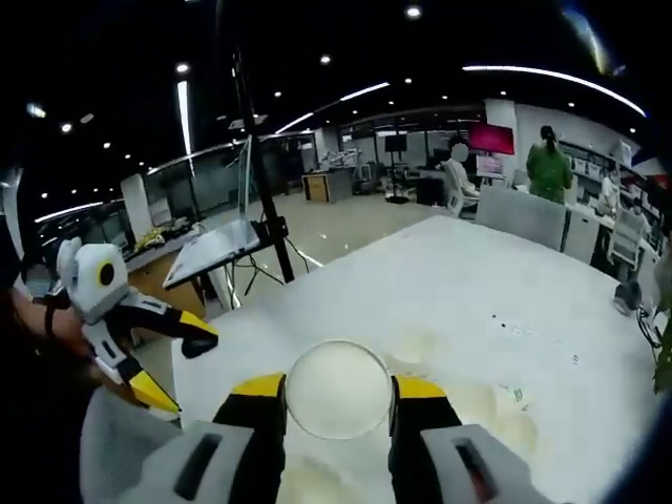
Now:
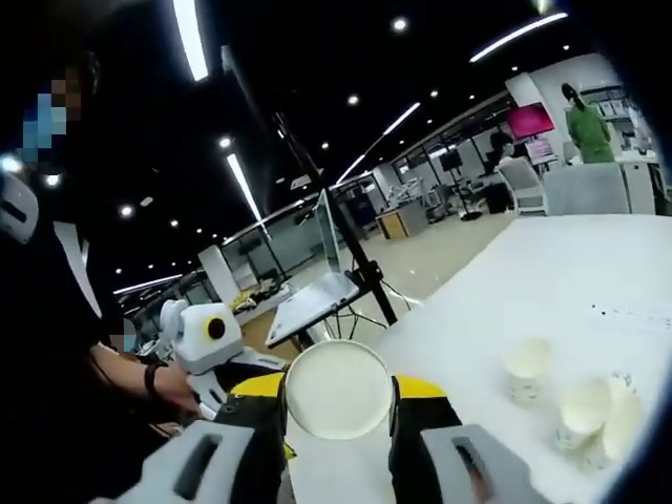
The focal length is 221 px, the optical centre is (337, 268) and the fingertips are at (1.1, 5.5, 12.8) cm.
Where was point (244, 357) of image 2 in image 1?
[129, 299]
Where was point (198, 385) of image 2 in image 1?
[93, 336]
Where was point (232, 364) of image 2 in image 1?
[119, 308]
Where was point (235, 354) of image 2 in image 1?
[122, 297]
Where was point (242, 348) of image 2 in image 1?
[127, 290]
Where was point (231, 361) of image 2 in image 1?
[118, 305]
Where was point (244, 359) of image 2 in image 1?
[129, 302]
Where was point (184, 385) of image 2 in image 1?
[79, 335]
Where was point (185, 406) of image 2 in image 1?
[81, 352]
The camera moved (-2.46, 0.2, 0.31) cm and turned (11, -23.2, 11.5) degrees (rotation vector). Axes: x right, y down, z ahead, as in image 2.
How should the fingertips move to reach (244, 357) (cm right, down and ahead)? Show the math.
Match in image 1: (129, 299)
Lens distortion: too large to triangulate
Depth by eye ≈ 22.8 cm
Right of the camera ≈ -10.9 cm
Down from the camera ≈ 10.4 cm
From the fingertips = (right, down, depth) - fingertips = (-10.9, 10.4, 22.8) - (1.1, 5.5, 12.8) = (-12.0, 4.9, 10.0) cm
Is that point where the fingertips would close? no
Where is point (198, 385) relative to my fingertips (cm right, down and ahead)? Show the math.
Match in image 1: (93, 336)
Lens distortion: too large to triangulate
Depth by eye ≈ 18.0 cm
Right of the camera ≈ -15.0 cm
Down from the camera ≈ 12.7 cm
From the fingertips = (right, down, depth) - fingertips = (-15.0, 12.7, 18.0) - (1.1, 5.5, 12.8) = (-16.1, 7.2, 5.2) cm
Is that point where the fingertips would close? no
